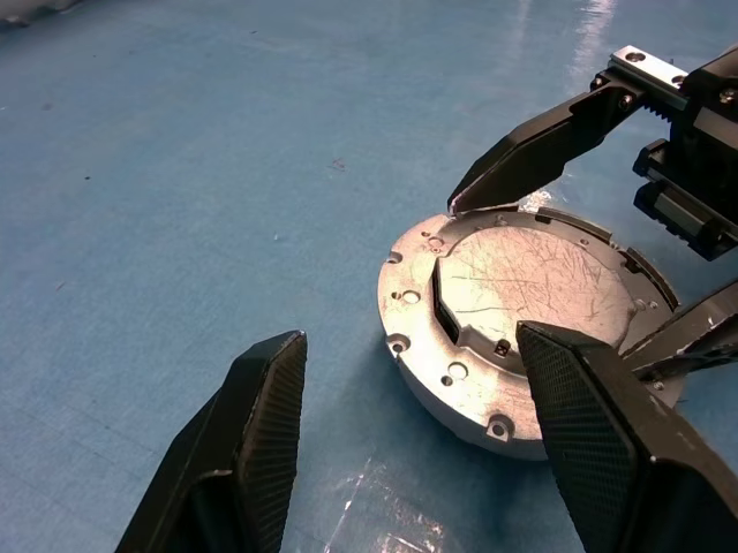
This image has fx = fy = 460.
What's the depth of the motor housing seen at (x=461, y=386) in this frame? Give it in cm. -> 13 cm
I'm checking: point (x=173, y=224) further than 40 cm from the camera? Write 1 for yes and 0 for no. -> 0
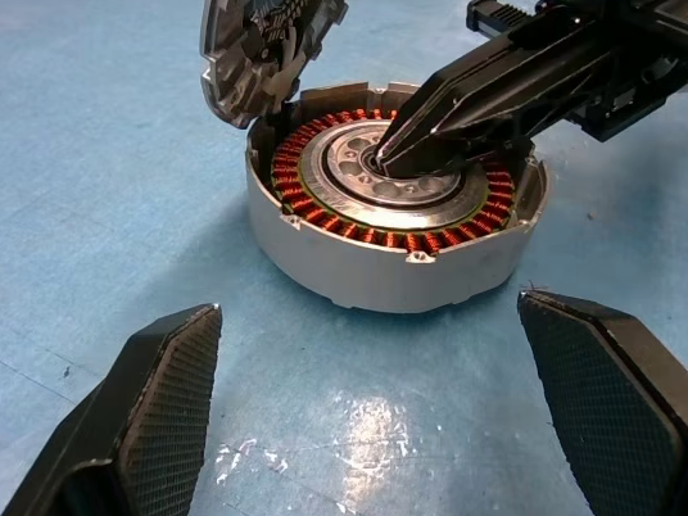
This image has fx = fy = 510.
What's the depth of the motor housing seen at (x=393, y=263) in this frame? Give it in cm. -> 12 cm
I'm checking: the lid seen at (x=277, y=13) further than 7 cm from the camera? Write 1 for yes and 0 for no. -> 1
